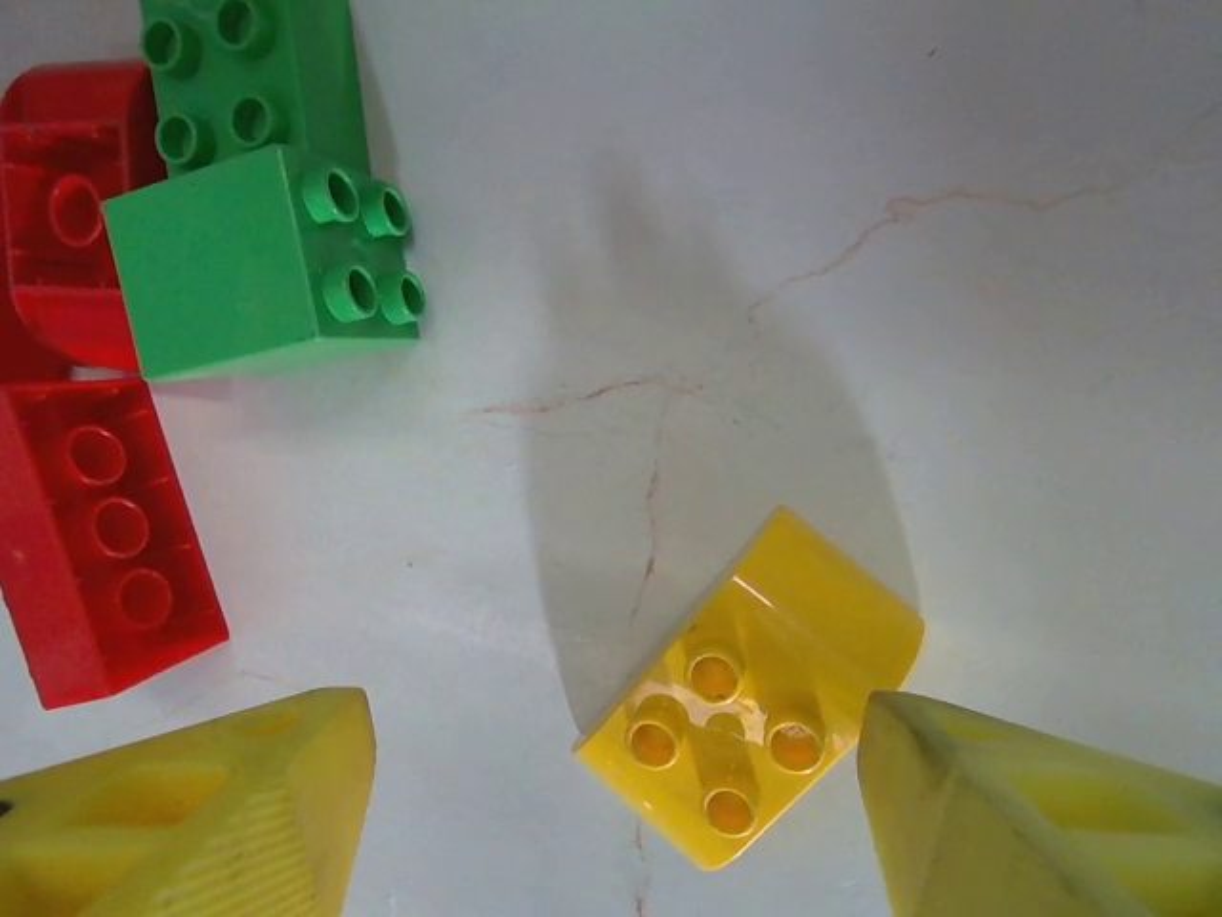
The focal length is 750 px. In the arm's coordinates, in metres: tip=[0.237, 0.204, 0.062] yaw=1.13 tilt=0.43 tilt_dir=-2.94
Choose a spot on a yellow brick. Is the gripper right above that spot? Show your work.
Yellow brick: pixel (755, 688)
Going straight down, the gripper lands at: (667, 641)
Gap right in the image ≈ 0.014 m
Gap up in the image ≈ -0.006 m
Image right, in the arm's axes = (cos(yaw), sin(yaw)) = (cos(1.13), sin(1.13)) = (0.427, 0.904)
Image up, in the arm's axes = (-sin(yaw), cos(yaw)) = (-0.904, 0.427)
Move = gap right · image right + gap up · image up = 0.014 · (0.427, 0.904) + (-0.006) · (-0.904, 0.427) = (0.011, 0.010) m
Target = tip + move = (0.237, 0.204) + (0.011, 0.010) = (0.248, 0.214) m
Distance to move = √(0.011² + 0.010²) = 0.015 m
Lined up (within 0.02 m)? 0.015 < 0.02, so yes
